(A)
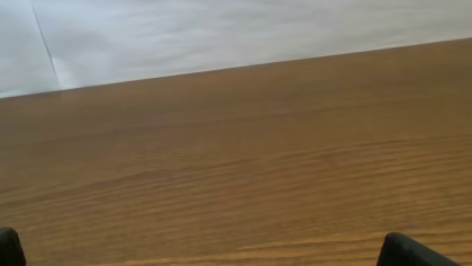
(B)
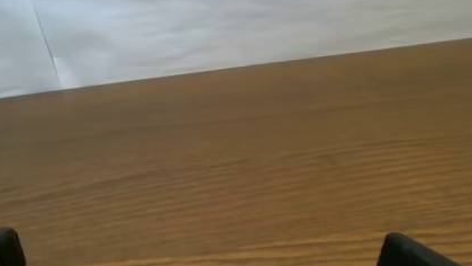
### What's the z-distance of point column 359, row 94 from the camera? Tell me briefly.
Estimated at 526 mm.

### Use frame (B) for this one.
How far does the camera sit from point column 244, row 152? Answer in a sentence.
The depth is 426 mm.

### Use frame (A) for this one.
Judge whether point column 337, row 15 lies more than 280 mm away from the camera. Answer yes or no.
Yes

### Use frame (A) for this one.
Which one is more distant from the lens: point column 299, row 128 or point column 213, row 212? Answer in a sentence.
The more distant is point column 299, row 128.

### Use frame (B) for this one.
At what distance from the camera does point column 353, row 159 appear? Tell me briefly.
Looks like 405 mm.

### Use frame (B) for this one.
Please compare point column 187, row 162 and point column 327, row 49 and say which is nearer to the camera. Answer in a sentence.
It looks like point column 187, row 162 is nearer.

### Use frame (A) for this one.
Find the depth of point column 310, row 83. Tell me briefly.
Close to 568 mm.

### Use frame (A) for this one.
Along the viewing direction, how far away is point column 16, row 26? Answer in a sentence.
I'd estimate 550 mm.

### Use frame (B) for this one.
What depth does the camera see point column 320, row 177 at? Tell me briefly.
383 mm or so.

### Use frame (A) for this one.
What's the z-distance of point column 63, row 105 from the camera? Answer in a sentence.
It's about 564 mm away.

